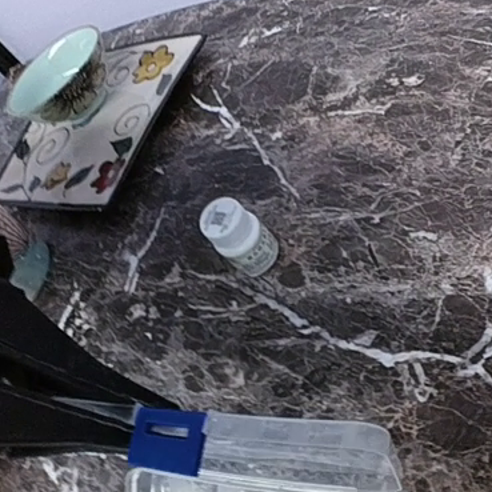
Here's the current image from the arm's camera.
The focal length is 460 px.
From which side should air be blown at the blue latch to move it toward the photo's middle, right or left?
Options: right | left
Answer: left
If you crop this photo a little at a time from the bottom edge, which of the blue latch or the white-capped bottle at (232, 230) gets cut off first?
Options: the blue latch | the white-capped bottle
Answer: the blue latch
If the centre marker had to be moved to sit on the blue latch, should the marker go left or right?
Options: right | left
Answer: left
